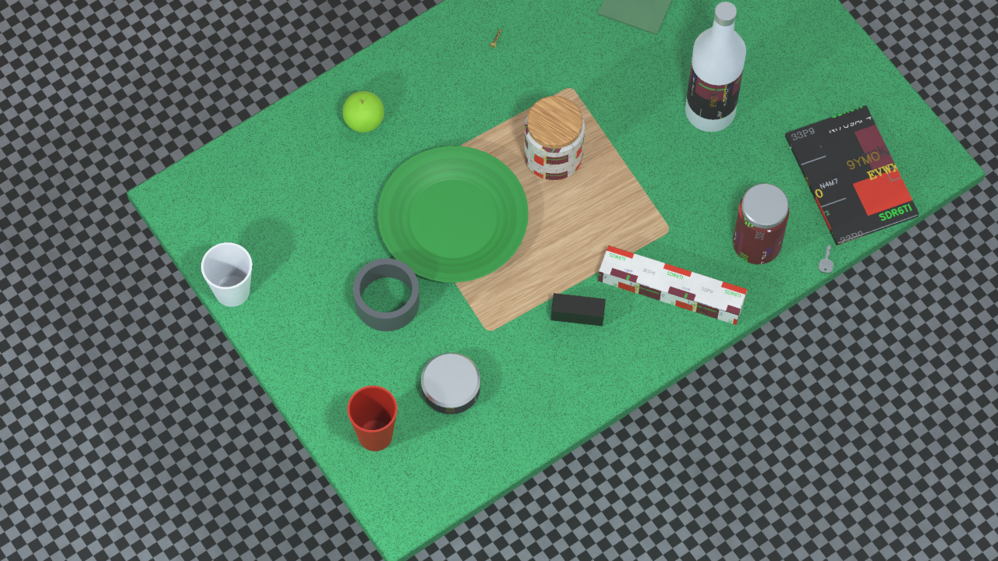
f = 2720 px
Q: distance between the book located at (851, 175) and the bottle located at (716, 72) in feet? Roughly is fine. 1 foot
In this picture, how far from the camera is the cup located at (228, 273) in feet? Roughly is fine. 13 feet
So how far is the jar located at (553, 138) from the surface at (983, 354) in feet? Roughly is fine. 4 feet
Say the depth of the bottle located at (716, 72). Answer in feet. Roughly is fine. 13 feet
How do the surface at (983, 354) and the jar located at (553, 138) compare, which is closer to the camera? the jar located at (553, 138)
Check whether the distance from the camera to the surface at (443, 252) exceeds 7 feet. yes
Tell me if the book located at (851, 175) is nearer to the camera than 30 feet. yes
